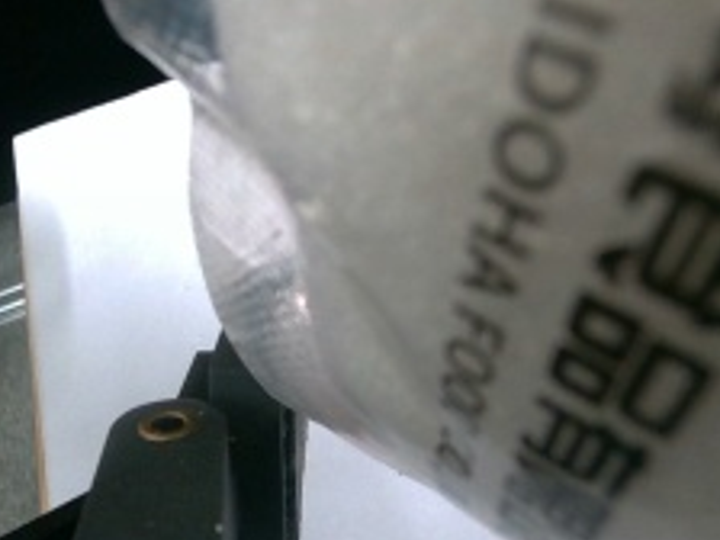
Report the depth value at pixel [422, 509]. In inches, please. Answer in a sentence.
Looking through the camera, pixel [422, 509] is about 8.0 inches away.
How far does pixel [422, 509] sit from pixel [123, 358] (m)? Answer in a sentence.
The actual distance between pixel [123, 358] and pixel [422, 509] is close to 0.125 meters.
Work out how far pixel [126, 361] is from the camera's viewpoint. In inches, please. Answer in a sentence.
Looking through the camera, pixel [126, 361] is about 10.1 inches away.
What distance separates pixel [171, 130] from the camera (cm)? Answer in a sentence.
Relative to the camera, pixel [171, 130] sits at a depth of 34.1 centimeters.
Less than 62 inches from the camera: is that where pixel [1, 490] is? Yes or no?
Yes
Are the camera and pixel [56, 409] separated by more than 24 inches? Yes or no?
No
